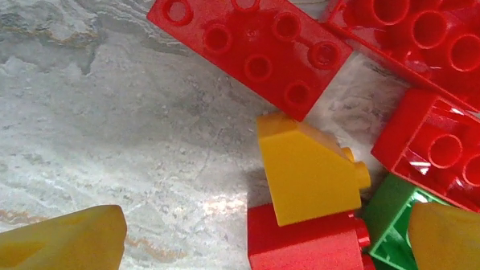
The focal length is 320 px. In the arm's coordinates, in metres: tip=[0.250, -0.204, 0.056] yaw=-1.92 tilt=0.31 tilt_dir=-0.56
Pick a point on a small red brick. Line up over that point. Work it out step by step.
Small red brick: pixel (309, 259)
Going straight down, the gripper lands at: (259, 171)
Offset right in the picture ≈ 0.016 m
Offset up in the picture ≈ -0.022 m
Picture right, in the arm's axes = (cos(yaw), sin(yaw)) = (cos(-1.92), sin(-1.92)) = (-0.342, -0.940)
Picture up, in the arm's axes = (-sin(yaw), cos(yaw)) = (0.940, -0.342)
Move = offset right * picture right + offset up * picture up = 0.016 * (-0.342, -0.940) + (-0.022) * (0.940, -0.342) = (-0.026, -0.008) m
Target = tip + move = (0.250, -0.204) + (-0.026, -0.008) = (0.224, -0.212) m
Distance to move = sqrt((-0.026)^2 + (-0.008)^2) = 0.027 m
Lined up before moving (within 0.02 m)? 0.027 >= 0.02, so no
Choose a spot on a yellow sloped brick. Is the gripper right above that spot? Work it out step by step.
Yellow sloped brick: pixel (309, 167)
Going straight down, the gripper lands at: (259, 171)
Offset right in the picture ≈ 0.016 m
Offset up in the picture ≈ 0.012 m
Picture right, in the arm's axes = (cos(yaw), sin(yaw)) = (cos(-1.92), sin(-1.92)) = (-0.342, -0.940)
Picture up, in the arm's axes = (-sin(yaw), cos(yaw)) = (0.940, -0.342)
Move = offset right * picture right + offset up * picture up = 0.016 * (-0.342, -0.940) + 0.012 * (0.940, -0.342) = (0.006, -0.019) m
Target = tip + move = (0.250, -0.204) + (0.006, -0.019) = (0.256, -0.223) m
Distance to move = sqrt(0.006^2 + (-0.019)^2) = 0.01992 m
Lined up (within 0.02 m)? 0.01992 < 0.02, so yes
